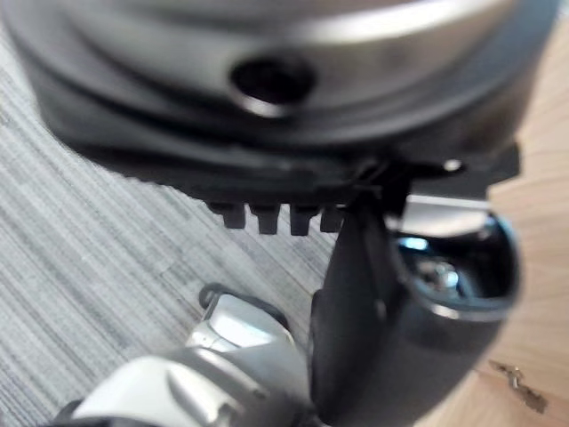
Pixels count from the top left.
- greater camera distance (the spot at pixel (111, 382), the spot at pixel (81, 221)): The spot at pixel (81, 221)
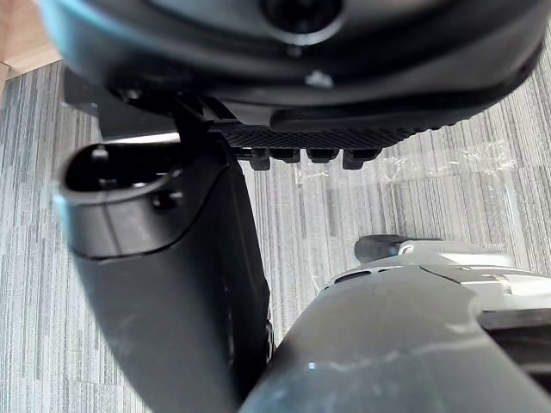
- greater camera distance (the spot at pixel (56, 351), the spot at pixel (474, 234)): The spot at pixel (56, 351)
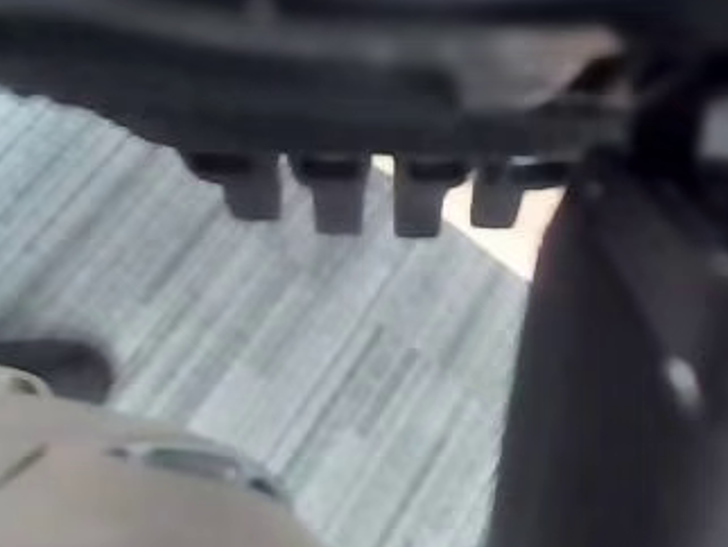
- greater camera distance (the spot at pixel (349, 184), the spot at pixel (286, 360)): The spot at pixel (286, 360)
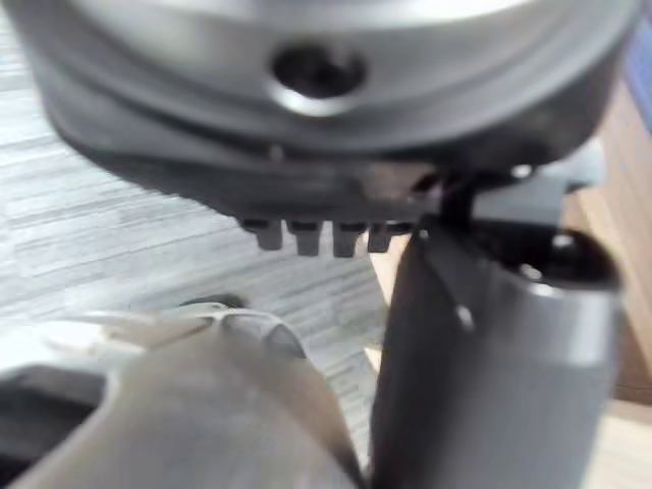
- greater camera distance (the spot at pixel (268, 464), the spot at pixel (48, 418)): The spot at pixel (48, 418)
